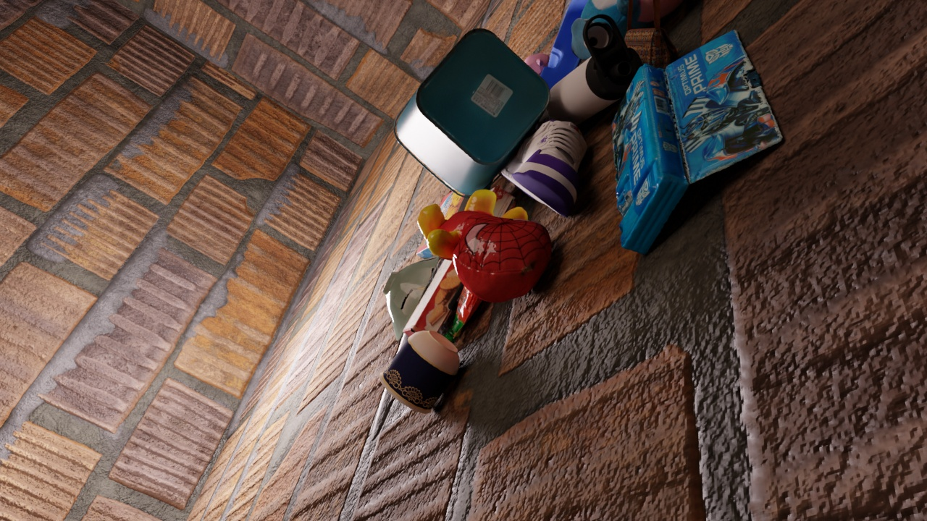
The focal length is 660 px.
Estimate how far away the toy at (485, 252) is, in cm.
86.3
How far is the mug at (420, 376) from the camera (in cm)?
90.9
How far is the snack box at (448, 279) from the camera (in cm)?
106.2
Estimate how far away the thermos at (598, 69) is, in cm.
88.7
